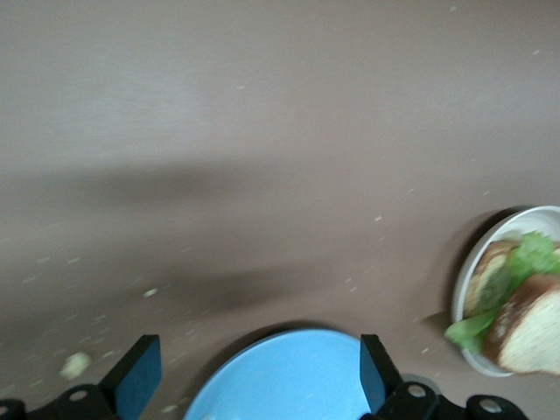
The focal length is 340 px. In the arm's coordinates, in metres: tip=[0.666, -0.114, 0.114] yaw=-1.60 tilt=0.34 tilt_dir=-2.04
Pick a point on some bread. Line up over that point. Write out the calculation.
Bread: at (521, 341)
Where the gripper would land: (224, 257)
Error right in the picture ≈ 0.265 m
Error up in the picture ≈ -0.096 m
Picture right, in the arm's axes = (cos(yaw), sin(yaw)) = (cos(-1.60), sin(-1.60)) = (-0.029, -1.000)
Picture up, in the arm's axes = (-sin(yaw), cos(yaw)) = (1.000, -0.029)
Move = error right × picture right + error up × picture up = 0.265 × (-0.029, -1.000) + (-0.096) × (1.000, -0.029) = (-0.104, -0.262) m
Target = tip + move = (0.666, -0.114) + (-0.104, -0.262) = (0.562, -0.376) m
Length of the move = √((-0.104)² + (-0.262)²) = 0.282 m
Lined up before moving (within 0.02 m)? 0.282 ≥ 0.02, so no
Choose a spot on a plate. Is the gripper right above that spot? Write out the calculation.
Plate: at (543, 219)
Where the gripper would land: (224, 257)
Error right in the picture ≈ 0.354 m
Error up in the picture ≈ 0.001 m
Picture right, in the arm's axes = (cos(yaw), sin(yaw)) = (cos(-1.60), sin(-1.60)) = (-0.029, -1.000)
Picture up, in the arm's axes = (-sin(yaw), cos(yaw)) = (1.000, -0.029)
Move = error right × picture right + error up × picture up = 0.354 × (-0.029, -1.000) + 0.001 × (1.000, -0.029) = (-0.009, -0.354) m
Target = tip + move = (0.666, -0.114) + (-0.009, -0.354) = (0.657, -0.468) m
Length of the move = √((-0.009)² + (-0.354)²) = 0.354 m
Lined up (within 0.02 m)? 0.354 ≥ 0.02, so no
